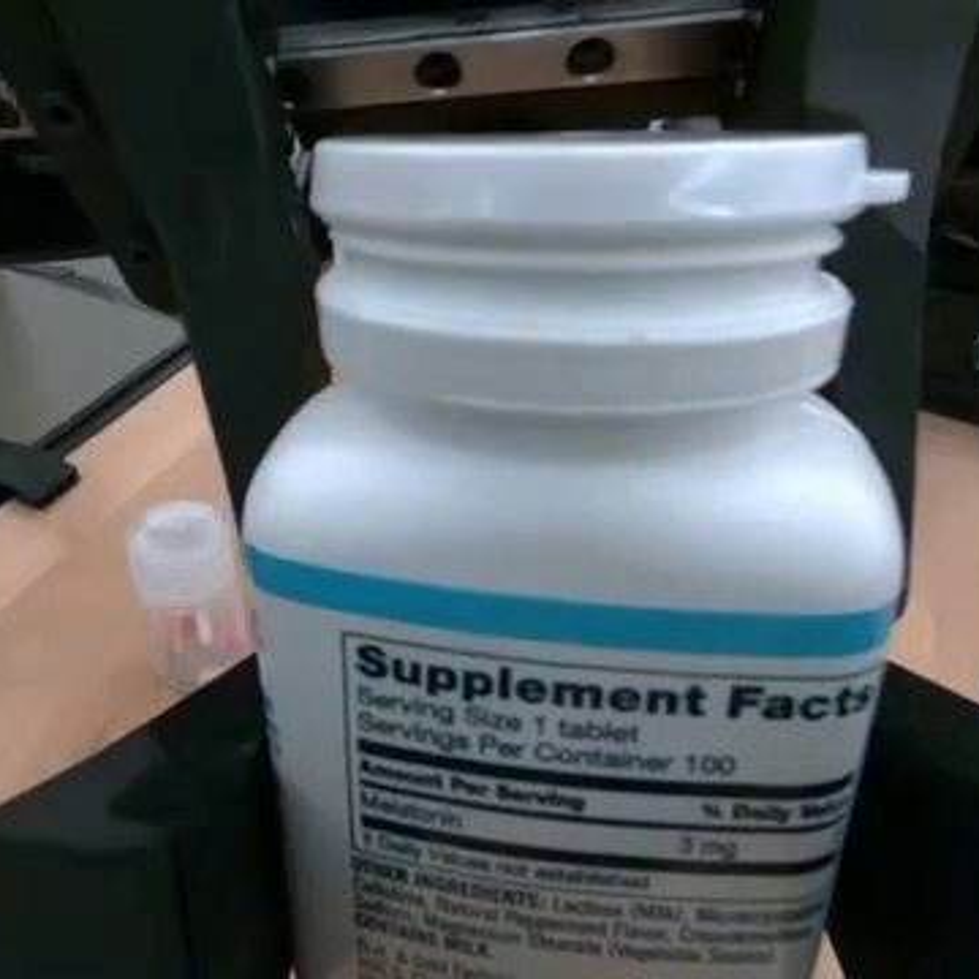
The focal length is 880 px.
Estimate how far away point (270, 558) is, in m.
0.064
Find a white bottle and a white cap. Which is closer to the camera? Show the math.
White bottle: pixel (575, 539), depth ~ 5.8 cm
White cap: pixel (183, 534), depth ~ 27.6 cm
Compare the depths: 5.8 < 27.6
Answer: white bottle
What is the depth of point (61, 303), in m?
2.155
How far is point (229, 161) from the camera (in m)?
0.090
